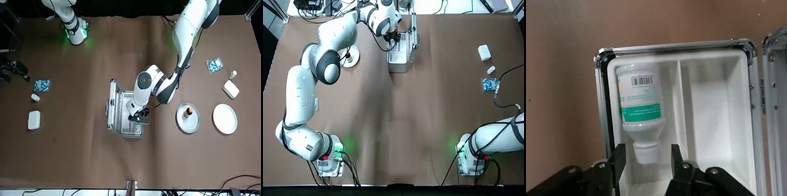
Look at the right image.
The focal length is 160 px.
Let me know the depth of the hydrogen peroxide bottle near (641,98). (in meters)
0.150 m
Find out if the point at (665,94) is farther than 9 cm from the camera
yes
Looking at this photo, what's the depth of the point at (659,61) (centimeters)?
15.4 cm
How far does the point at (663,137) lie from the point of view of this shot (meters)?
0.189 m
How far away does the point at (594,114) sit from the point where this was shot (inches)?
10.6 in
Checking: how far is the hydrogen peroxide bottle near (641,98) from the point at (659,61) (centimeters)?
4.0 cm
